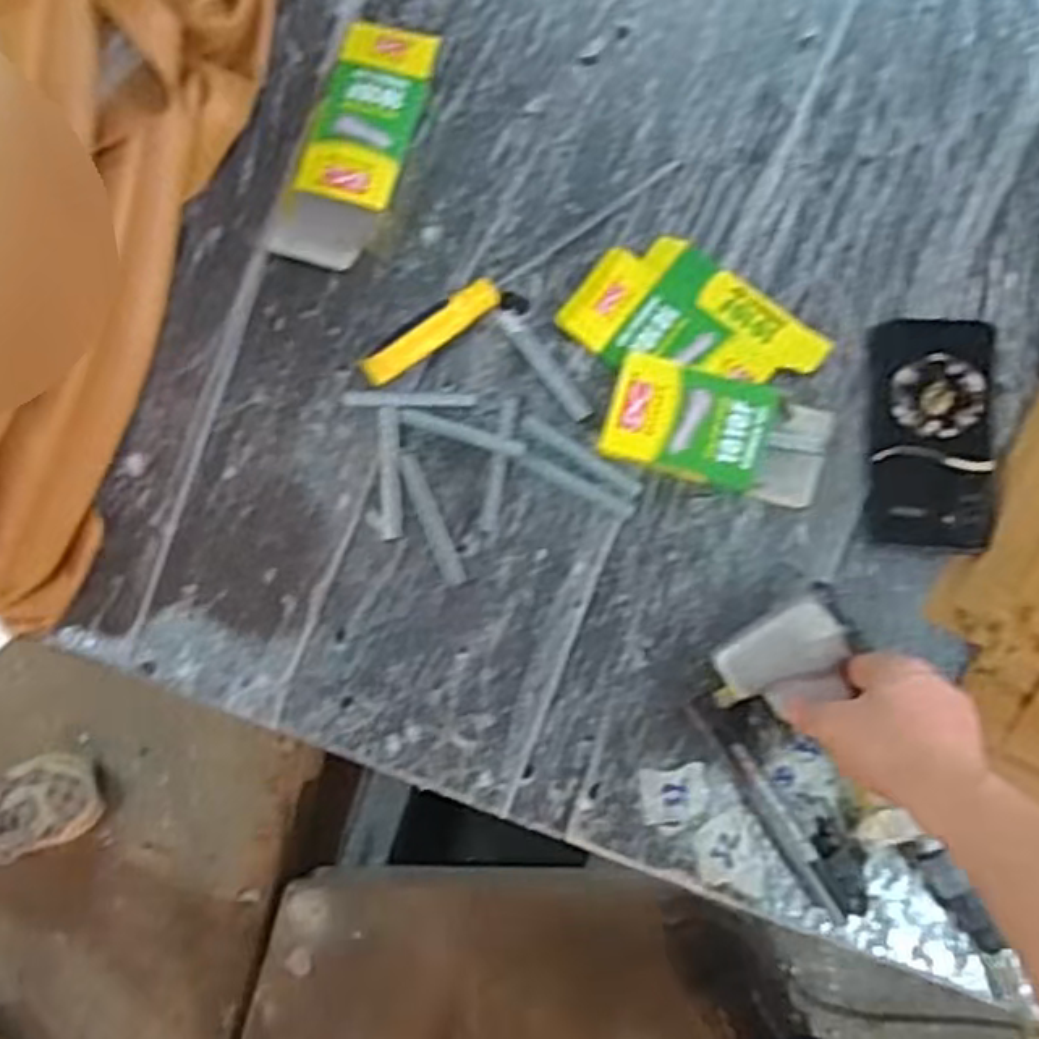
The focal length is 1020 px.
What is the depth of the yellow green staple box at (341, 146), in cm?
80.5
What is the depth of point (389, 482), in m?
0.784
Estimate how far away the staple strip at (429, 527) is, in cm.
77.7
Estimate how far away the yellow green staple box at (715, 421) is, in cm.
73.6
